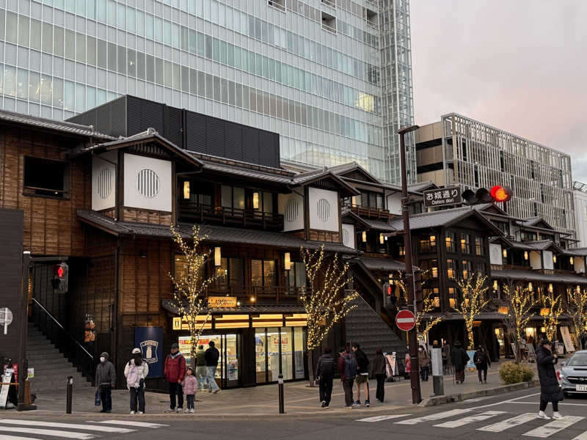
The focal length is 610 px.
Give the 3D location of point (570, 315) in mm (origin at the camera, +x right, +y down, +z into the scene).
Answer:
(28095, 9712, 61906)

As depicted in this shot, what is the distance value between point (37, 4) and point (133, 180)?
123 feet

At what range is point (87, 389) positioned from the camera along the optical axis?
24906mm

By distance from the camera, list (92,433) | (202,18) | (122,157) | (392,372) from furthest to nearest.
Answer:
(202,18)
(392,372)
(122,157)
(92,433)

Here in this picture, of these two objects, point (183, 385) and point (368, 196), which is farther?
point (368, 196)

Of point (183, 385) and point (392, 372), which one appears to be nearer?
point (183, 385)

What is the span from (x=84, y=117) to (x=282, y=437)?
25.5 meters

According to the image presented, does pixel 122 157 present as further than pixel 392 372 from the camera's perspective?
No

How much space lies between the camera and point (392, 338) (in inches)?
1433

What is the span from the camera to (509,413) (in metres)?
17.9

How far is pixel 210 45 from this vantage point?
70.4 m

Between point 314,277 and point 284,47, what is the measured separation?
5285 centimetres

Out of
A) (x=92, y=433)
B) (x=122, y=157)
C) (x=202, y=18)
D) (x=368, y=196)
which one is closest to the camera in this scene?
(x=92, y=433)

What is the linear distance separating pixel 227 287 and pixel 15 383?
11.4 meters

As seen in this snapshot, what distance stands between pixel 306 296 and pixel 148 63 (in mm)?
40314

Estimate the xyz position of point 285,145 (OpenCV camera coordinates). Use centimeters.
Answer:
(-107, -946, 7756)

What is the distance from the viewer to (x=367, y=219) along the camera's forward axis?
51562mm

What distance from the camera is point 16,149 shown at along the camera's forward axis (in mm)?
25312

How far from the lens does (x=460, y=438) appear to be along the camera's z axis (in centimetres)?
1347

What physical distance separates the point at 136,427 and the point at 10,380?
6735 millimetres

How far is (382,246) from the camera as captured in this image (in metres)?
51.8

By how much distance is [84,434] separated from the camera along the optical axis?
14.2 meters

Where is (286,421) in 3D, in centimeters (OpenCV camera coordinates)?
(-20, 573, 1736)
